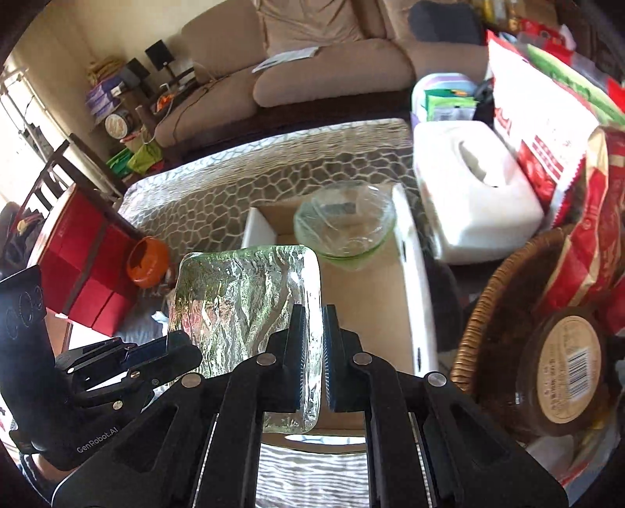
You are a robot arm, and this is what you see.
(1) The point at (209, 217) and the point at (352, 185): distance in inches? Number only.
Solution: 10.6
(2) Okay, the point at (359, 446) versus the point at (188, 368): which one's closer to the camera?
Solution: point at (188, 368)
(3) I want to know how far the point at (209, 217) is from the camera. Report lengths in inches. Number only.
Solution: 15.8
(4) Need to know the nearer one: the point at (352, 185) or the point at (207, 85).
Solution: point at (352, 185)
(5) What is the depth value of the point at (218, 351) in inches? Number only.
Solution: 5.6
